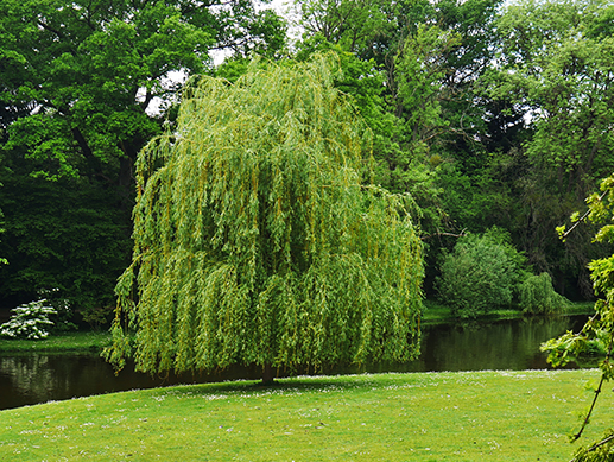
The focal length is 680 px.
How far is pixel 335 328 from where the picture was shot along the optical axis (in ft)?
47.5

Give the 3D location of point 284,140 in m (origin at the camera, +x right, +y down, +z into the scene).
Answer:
(-0.50, -1.96, 14.90)

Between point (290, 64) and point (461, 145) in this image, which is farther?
point (461, 145)

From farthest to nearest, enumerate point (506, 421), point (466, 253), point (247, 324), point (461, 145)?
point (461, 145), point (466, 253), point (247, 324), point (506, 421)

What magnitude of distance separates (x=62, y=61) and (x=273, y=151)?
62.7 feet

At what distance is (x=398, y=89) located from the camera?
4014 centimetres

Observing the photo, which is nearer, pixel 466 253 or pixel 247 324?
pixel 247 324

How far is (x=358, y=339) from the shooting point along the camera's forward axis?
582 inches

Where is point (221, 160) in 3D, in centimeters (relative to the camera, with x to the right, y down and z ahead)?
(-183, -149, 1445)

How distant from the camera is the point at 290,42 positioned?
32.6m

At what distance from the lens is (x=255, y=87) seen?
16113 millimetres

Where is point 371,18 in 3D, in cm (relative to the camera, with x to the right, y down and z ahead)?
(325, -1089, 3560)

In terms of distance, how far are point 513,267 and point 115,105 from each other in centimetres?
2351

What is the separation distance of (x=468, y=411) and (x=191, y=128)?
8434mm

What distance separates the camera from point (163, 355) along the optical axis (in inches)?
569

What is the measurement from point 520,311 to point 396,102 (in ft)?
47.1

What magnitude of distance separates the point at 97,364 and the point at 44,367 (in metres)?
1.82

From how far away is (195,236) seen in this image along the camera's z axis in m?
14.3

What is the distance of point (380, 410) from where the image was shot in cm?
1240

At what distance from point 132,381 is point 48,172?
15.5 meters

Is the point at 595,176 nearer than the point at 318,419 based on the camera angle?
No

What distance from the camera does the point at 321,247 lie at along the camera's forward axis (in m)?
14.7

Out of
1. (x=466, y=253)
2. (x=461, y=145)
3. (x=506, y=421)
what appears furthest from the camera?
(x=461, y=145)
